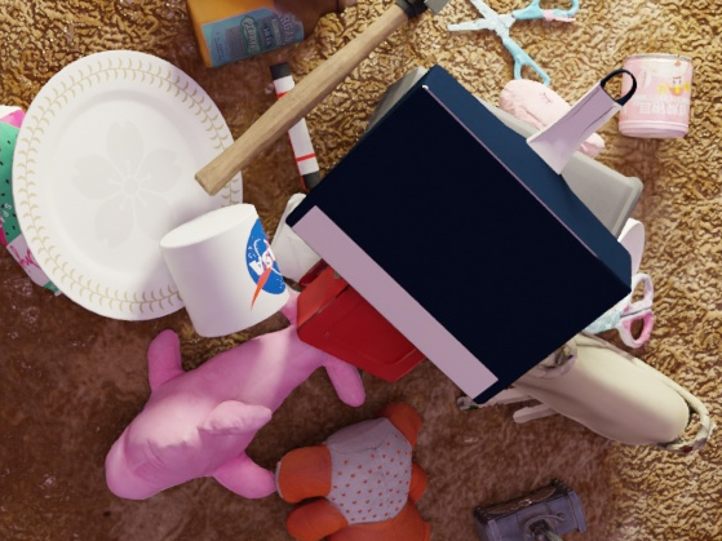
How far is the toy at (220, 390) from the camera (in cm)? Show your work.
Opposite edges: (106, 483), (361, 377)
Physical size across the line of sight ≈ 25.5 cm
Size in the image = √((361 - 106)² + (483 - 377)²) = 276 px
Focal length ≈ 1190 px
Distance = focal length · physical size / size in the image = 1190 · 25.5 / 276 = 109.9 cm
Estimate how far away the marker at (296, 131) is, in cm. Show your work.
Opposite edges: (277, 63), (314, 186)
Physical size across the line of sight ≈ 12.5 cm
Size in the image = √((314 - 277)² + (186 - 63)²) = 128 px
Distance = focal length · physical size / size in the image = 1190 · 12.5 / 128 = 116.2 cm
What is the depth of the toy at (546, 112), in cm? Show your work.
Opposite edges: (503, 86), (604, 146)
Physical size across the line of sight ≈ 11.4 cm
Size in the image = √((604 - 503)² + (146 - 86)²) = 117 px
Distance = focal length · physical size / size in the image = 1190 · 11.4 / 117 = 115.9 cm
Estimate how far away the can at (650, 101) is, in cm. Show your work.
Opposite edges: (654, 53), (654, 138)
Physical size across the line of sight ≈ 8.4 cm
Size in the image = 138 - 53 = 85 px
Distance = focal length · physical size / size in the image = 1190 · 8.4 / 85 = 117.6 cm
